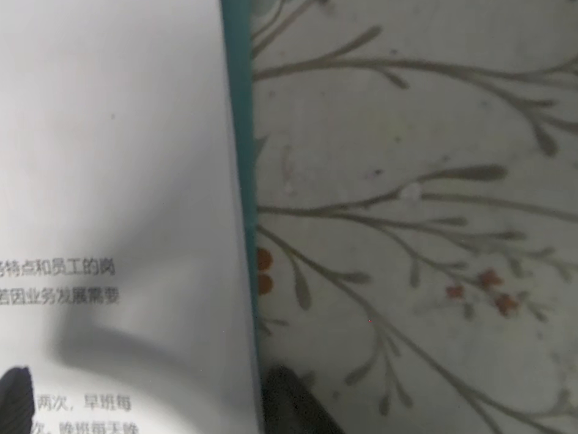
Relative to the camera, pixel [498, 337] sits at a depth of 105 millimeters.
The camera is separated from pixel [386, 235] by 97 millimeters.
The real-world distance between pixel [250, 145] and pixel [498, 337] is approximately 61 millimeters.
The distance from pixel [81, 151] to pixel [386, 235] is 67 millimeters.
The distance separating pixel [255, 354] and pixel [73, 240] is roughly 48 millimeters.
